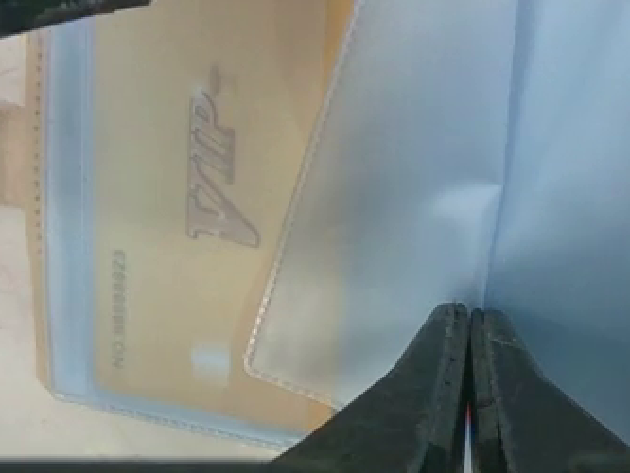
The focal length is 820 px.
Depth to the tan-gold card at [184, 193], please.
That's 17.1 centimetres.
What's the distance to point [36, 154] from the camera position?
The depth is 19.3 centimetres.
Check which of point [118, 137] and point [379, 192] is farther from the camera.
Probably point [118, 137].
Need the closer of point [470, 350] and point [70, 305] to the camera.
Point [470, 350], I think.
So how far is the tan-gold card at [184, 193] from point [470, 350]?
About 7.4 centimetres.
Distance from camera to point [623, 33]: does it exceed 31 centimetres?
nope
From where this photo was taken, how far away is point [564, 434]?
It's about 8.3 centimetres away.
